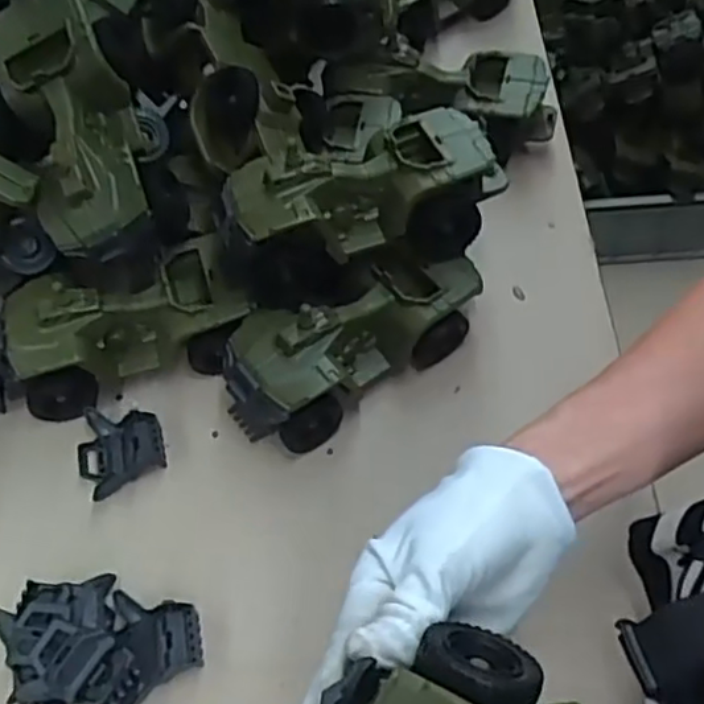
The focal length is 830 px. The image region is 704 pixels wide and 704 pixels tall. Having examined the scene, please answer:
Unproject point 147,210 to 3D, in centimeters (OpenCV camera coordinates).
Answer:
(-13.1, -9.0, 52.9)

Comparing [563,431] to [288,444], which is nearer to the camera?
[563,431]

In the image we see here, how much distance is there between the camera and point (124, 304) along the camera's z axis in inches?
22.02

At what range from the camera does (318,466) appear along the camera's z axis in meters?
0.56

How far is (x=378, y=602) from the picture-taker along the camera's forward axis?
336mm

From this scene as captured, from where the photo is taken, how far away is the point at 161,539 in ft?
1.75

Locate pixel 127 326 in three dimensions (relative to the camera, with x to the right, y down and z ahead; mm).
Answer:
(-154, -17, 569)

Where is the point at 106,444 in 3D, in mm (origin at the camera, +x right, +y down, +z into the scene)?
(-169, 63, 569)

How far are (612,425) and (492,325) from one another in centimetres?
25.5

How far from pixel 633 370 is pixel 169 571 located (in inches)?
12.25

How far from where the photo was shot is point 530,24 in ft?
2.69

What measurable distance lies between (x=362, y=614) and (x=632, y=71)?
3.983 ft

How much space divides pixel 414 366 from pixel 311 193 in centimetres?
15.0

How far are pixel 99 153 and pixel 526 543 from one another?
36.4cm

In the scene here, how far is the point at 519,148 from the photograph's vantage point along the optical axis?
0.71m

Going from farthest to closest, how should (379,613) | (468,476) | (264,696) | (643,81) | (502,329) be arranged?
(643,81)
(502,329)
(264,696)
(468,476)
(379,613)

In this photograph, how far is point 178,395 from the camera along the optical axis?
0.59 meters

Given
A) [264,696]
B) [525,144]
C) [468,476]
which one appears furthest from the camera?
[525,144]

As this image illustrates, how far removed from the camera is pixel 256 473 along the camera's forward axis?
559 mm

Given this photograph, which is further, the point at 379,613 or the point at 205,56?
the point at 205,56

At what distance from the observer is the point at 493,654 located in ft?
1.02

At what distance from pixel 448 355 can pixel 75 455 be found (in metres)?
0.27

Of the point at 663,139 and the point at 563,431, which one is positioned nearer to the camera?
the point at 563,431
